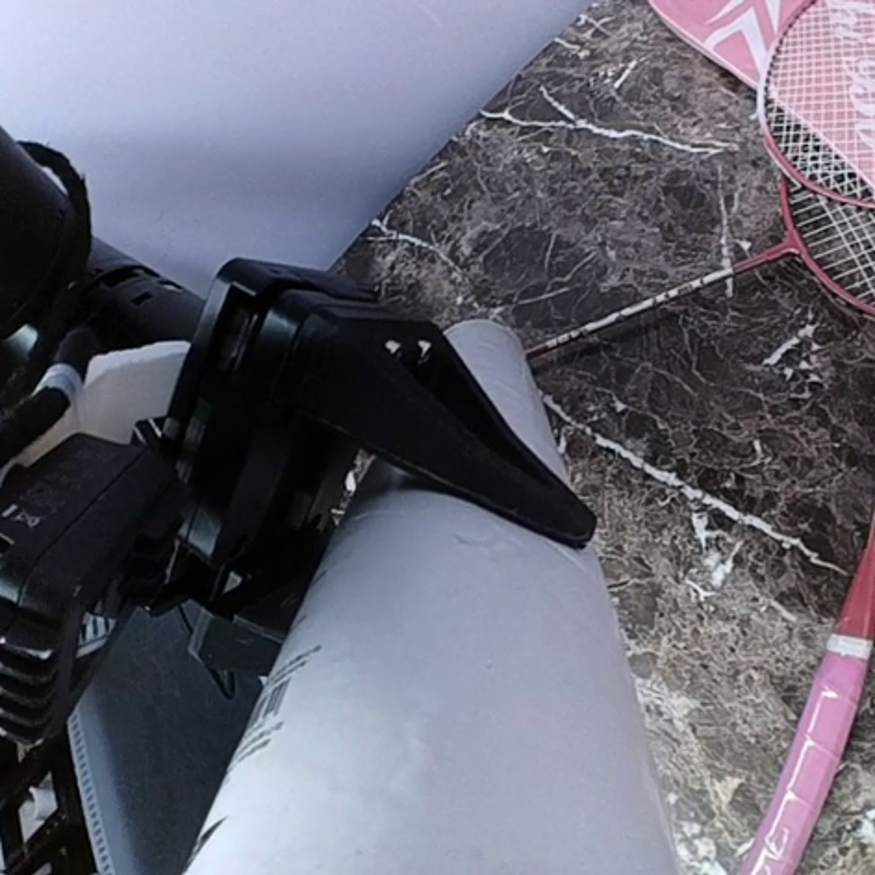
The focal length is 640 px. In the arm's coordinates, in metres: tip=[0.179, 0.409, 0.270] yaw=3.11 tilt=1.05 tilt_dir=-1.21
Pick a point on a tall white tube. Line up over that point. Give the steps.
Tall white tube: pixel (445, 725)
Where the gripper would land: (437, 753)
Offset right in the picture ≈ 0.015 m
Offset up in the picture ≈ 0.004 m
Picture right, in the arm's axes = (cos(yaw), sin(yaw)) = (cos(3.11), sin(3.11)) = (-1.000, 0.032)
Picture up, in the arm's axes = (-sin(yaw), cos(yaw)) = (-0.032, -1.000)
Move = offset right * picture right + offset up * picture up = 0.015 * (-1.000, 0.032) + 0.004 * (-0.032, -1.000) = (-0.015, -0.004) m
Target = tip + move = (0.179, 0.409) + (-0.015, -0.004) = (0.164, 0.405) m
Length of the move = sqrt((-0.015)^2 + (-0.004)^2) = 0.016 m
Lined up before moving (within 0.02 m)? 0.016 < 0.02, so yes
